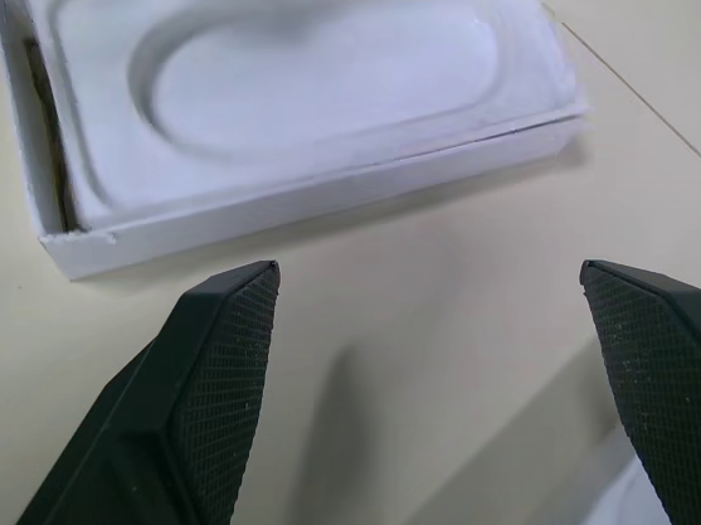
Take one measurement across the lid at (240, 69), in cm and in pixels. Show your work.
Physical span ≈ 16.8 cm
Endpoints: (56, 105), (542, 11)
Apparent span = √((542 − 56)² + (105 − 11)²) = 495 px
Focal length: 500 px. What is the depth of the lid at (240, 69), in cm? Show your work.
Depth = focal length × physical span ÷ apparent span = 500 × 16.8 ÷ 495 = 17.0 cm
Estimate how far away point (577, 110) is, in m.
0.177
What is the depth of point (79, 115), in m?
0.129
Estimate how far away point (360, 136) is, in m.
0.149
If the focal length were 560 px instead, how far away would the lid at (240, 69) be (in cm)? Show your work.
Depth = focal length × physical span ÷ apparent span = 560 × 16.8 ÷ 495 = 19.0 cm
